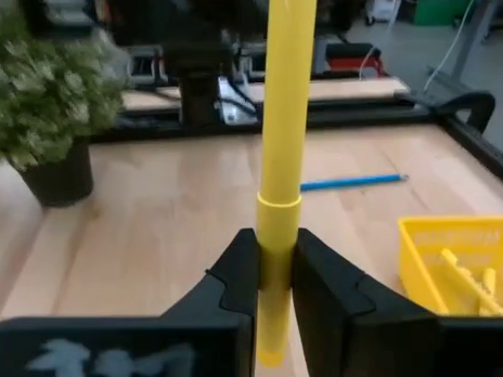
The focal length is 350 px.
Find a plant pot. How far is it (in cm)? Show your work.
Position in the image: (57, 181)
Opposite edges: (33, 194), (90, 163)
Apparent size = √((90 - 33)² + (194 - 163)²) = 65 px
Real size ≈ 7.1 cm
Distance = focal length × real size / apparent size = 350 × 7.1 / 65 = 38.2 cm
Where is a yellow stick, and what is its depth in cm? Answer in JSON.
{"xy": [279, 226], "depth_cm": 9.3}
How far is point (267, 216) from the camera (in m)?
0.093
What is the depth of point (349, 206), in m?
0.395
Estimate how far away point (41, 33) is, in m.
0.187
